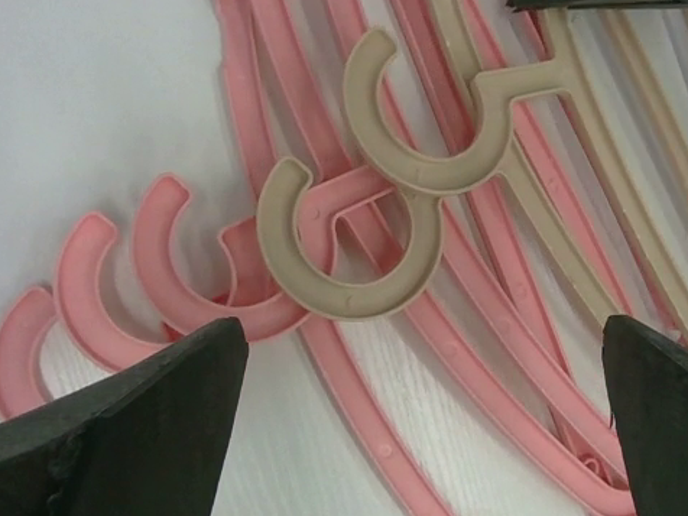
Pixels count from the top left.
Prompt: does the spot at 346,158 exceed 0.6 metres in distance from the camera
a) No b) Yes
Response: a

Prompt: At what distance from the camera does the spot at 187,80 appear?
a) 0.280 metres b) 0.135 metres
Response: a

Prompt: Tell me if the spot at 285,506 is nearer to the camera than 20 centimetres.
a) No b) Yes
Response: a

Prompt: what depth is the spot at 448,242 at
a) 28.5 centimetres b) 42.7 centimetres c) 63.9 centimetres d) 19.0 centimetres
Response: a

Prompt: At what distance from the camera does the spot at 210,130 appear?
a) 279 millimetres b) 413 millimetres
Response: a

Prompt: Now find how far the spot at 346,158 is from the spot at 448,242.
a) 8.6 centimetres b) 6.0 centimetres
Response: b

